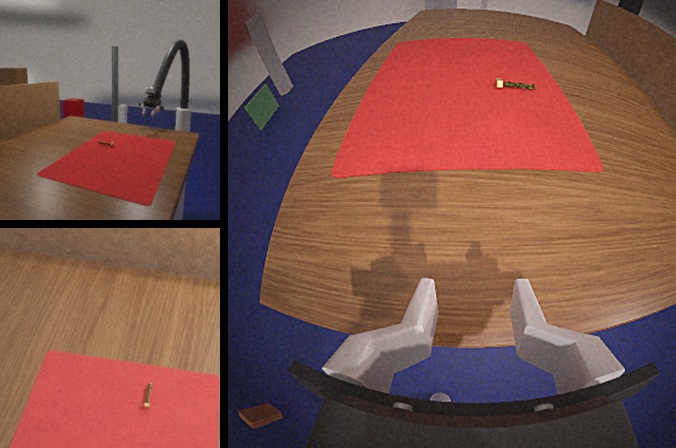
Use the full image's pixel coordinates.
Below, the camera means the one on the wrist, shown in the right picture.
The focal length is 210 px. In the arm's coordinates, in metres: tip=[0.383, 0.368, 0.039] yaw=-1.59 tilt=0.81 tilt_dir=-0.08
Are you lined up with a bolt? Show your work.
Bolt: at (512, 84)
Going straight down, the gripper lands at: (469, 301)
Error right in the picture ≈ 0.060 m
Error up in the picture ≈ 0.278 m
Picture right, in the arm's axes = (cos(yaw), sin(yaw)) = (cos(-1.59), sin(-1.59)) = (-0.019, -1.000)
Picture up, in the arm's axes = (-sin(yaw), cos(yaw)) = (1.000, -0.019)
Move = error right · picture right + error up · picture up = 0.060 · (-0.019, -1.000) + 0.278 · (1.000, -0.019) = (0.277, -0.065) m
New position = tip + move = (0.383, 0.368) + (0.277, -0.065) = (0.660, 0.303) m
Length of the move = √(0.277² + (-0.065)²) = 0.285 m
Lined up (within 0.02 m)? 0.285 ≥ 0.02, so no
